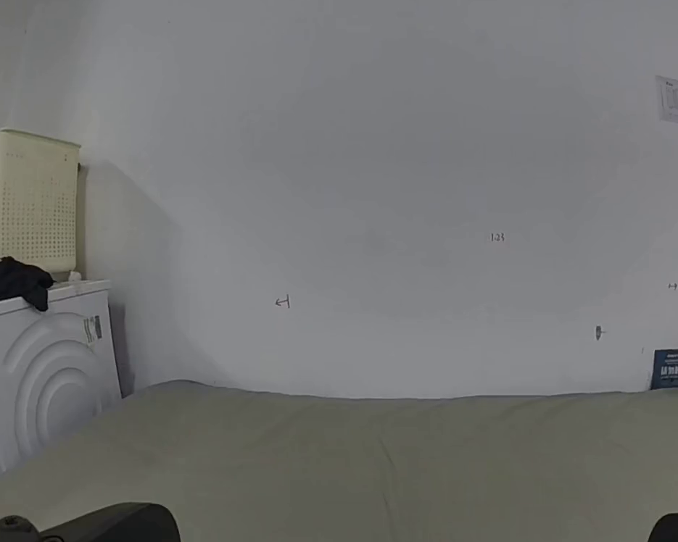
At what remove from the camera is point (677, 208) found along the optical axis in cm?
100.0

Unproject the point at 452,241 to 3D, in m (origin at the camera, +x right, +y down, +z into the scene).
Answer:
(0.325, -0.088, 1.154)

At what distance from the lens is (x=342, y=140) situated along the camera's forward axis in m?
1.207

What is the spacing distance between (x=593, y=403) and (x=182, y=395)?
118.2 centimetres

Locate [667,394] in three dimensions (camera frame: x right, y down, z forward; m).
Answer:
(0.973, 0.354, 0.916)

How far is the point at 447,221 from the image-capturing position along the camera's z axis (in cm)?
115.5

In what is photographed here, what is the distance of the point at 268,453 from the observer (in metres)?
0.794

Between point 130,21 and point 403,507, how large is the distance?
1848mm

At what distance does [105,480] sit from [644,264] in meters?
1.519

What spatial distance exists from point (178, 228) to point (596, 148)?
1351 mm

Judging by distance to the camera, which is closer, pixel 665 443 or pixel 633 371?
pixel 665 443

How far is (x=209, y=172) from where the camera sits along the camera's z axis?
1.296 m

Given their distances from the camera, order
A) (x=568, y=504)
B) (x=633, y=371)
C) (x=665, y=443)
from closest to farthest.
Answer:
1. (x=568, y=504)
2. (x=665, y=443)
3. (x=633, y=371)

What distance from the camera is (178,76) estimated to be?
4.300ft

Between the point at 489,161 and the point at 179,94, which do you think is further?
the point at 179,94

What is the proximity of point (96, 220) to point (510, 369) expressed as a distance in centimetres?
153.7

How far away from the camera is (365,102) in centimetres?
118.9

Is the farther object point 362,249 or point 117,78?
point 117,78

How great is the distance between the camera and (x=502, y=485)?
617 millimetres

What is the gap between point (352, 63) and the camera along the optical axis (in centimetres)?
119.1

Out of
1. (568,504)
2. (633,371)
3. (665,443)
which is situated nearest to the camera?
(568,504)

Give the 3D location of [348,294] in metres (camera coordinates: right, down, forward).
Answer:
(0.027, 0.069, 1.219)

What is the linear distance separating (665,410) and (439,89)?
113.0cm
